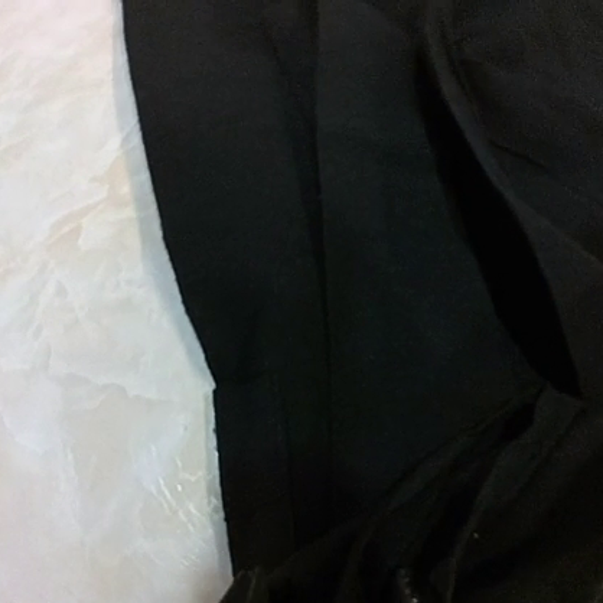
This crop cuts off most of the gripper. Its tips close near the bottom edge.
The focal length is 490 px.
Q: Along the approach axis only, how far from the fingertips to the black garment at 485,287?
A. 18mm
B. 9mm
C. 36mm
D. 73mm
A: D
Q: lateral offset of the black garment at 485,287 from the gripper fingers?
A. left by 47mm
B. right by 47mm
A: B
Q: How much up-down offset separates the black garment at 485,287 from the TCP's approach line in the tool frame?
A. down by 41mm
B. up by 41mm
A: B
